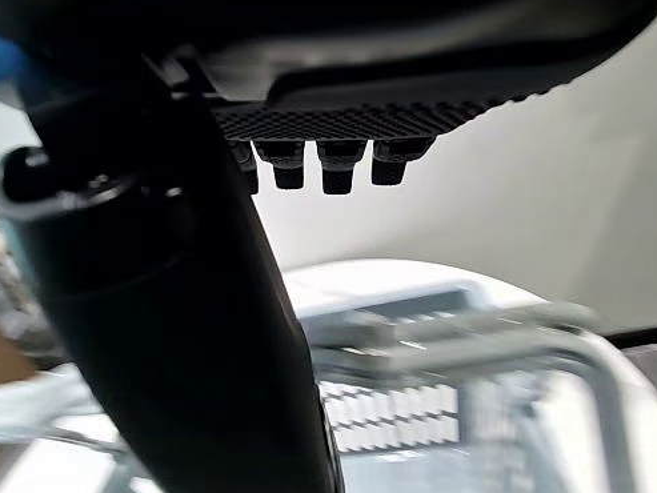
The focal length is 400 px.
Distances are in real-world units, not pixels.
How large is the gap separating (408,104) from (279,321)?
43mm

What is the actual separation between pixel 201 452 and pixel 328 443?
2.5cm

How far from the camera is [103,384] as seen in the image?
5.7cm

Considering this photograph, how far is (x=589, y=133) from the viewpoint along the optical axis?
2.208 feet

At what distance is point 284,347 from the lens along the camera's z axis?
62 millimetres

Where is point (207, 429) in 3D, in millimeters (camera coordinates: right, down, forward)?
(-19, 29, 61)

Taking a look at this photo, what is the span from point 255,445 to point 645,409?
0.477m

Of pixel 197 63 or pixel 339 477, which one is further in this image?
pixel 339 477

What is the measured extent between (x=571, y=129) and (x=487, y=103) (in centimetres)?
71.9

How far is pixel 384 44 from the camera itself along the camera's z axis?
0.052m

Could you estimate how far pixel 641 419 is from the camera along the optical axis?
0.390m

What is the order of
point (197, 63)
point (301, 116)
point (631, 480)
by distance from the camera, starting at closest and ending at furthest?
point (197, 63), point (301, 116), point (631, 480)

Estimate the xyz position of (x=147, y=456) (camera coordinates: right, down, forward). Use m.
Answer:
(-0.030, 0.035, 0.064)

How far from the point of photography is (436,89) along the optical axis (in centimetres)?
6.4

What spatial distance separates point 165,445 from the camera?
0.205 feet

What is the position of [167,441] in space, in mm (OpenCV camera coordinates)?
(-26, 31, 62)

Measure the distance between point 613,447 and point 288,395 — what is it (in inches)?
6.12

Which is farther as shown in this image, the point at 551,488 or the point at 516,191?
the point at 516,191

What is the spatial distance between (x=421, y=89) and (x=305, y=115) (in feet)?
0.070

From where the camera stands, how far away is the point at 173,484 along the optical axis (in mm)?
67

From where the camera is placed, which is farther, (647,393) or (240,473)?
(647,393)

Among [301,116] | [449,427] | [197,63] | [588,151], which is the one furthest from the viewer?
[588,151]

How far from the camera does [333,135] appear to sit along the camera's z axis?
88 mm
